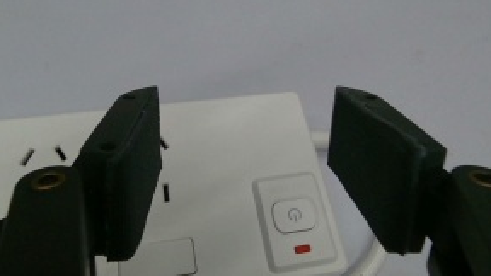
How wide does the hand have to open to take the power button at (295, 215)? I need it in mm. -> 17 millimeters
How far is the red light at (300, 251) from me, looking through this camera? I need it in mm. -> 147 millimeters
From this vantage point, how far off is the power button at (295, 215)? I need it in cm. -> 15.3 centimeters
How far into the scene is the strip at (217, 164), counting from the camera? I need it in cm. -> 16.2 centimeters
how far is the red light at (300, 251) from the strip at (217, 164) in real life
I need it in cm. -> 4.9 centimeters
